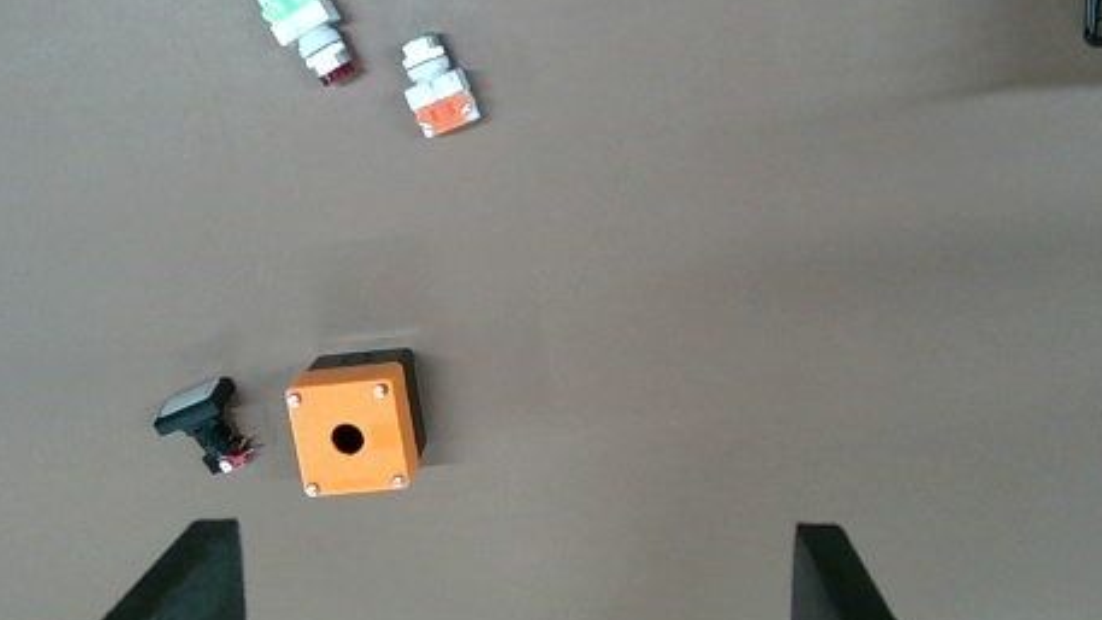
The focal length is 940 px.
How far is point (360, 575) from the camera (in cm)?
70.1
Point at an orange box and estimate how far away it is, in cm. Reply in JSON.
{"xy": [358, 418], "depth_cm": 60.8}
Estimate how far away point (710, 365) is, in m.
0.656
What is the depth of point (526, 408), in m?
0.668
